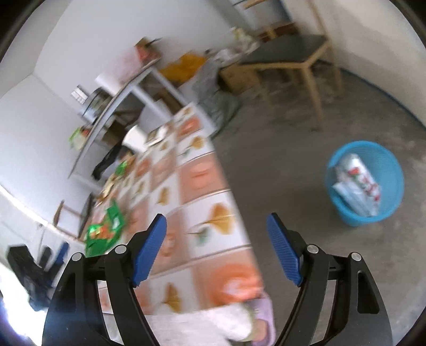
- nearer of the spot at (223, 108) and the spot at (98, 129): the spot at (98, 129)
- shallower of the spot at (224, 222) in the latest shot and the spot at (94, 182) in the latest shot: the spot at (224, 222) in the latest shot
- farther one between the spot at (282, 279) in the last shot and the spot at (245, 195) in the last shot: the spot at (245, 195) in the last shot
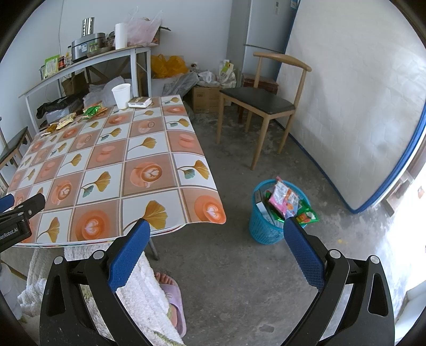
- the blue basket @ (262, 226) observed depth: 57.2 cm
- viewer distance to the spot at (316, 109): 102.4 cm
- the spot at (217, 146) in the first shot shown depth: 112.4 cm
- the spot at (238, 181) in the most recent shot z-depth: 93.4 cm
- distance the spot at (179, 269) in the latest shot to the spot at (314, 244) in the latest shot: 63.7 cm
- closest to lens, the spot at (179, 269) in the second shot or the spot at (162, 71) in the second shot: the spot at (179, 269) in the second shot
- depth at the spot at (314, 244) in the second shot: 7.3 cm
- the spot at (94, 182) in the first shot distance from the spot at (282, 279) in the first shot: 181.7 cm
